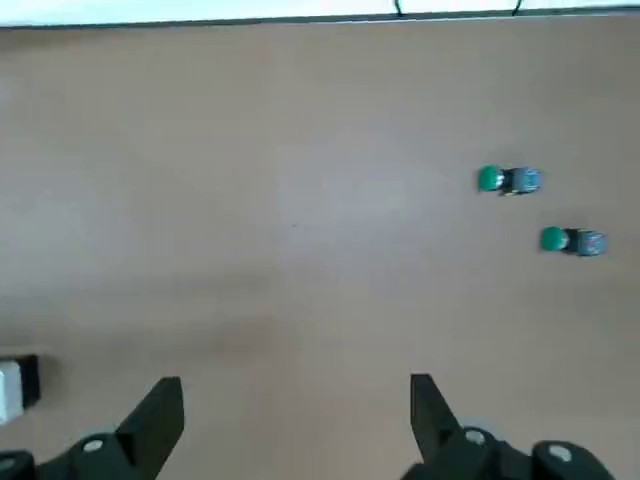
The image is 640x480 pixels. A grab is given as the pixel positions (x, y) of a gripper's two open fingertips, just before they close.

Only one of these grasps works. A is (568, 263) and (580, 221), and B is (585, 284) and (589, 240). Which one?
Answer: A

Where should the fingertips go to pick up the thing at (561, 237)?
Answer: [[568, 260], [580, 223]]

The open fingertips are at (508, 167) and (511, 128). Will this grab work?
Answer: No

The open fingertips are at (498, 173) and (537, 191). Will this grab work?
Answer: No

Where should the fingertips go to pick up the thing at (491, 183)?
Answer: [[507, 201], [510, 162]]

